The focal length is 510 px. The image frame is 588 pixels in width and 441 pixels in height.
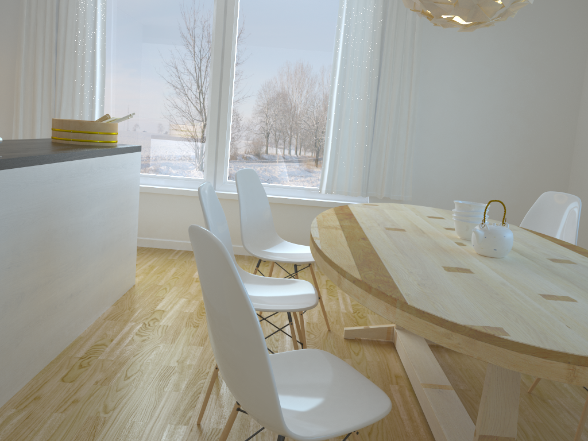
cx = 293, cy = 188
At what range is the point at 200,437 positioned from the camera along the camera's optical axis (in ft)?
6.06

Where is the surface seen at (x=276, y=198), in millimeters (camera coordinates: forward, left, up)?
(4394, 151, -91)

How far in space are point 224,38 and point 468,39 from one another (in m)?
2.07

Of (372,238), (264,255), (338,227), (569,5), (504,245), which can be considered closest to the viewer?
(504,245)

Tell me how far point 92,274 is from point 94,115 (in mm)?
2009

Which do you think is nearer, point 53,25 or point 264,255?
point 264,255

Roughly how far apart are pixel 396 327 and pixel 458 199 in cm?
196

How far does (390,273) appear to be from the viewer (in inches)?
61.1

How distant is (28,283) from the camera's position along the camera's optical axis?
2062 mm

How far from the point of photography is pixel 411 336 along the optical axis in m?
2.71

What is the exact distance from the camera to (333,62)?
428 cm

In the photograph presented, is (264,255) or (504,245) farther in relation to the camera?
(264,255)

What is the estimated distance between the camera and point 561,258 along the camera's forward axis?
1968 millimetres

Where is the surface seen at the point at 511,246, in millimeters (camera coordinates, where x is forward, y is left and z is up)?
(1870, -800, -212)

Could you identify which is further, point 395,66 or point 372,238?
point 395,66

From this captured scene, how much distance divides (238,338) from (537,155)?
3.99 m

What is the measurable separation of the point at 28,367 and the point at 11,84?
10.1ft

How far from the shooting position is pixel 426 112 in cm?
434

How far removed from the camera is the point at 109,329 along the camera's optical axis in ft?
8.89

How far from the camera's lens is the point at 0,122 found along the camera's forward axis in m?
4.40

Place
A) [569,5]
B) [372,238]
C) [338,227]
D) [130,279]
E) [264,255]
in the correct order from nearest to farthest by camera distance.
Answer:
[372,238] → [338,227] → [264,255] → [130,279] → [569,5]

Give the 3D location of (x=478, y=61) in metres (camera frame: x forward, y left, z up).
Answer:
(4.28, -1.56, 1.07)

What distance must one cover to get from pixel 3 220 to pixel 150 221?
2650 mm
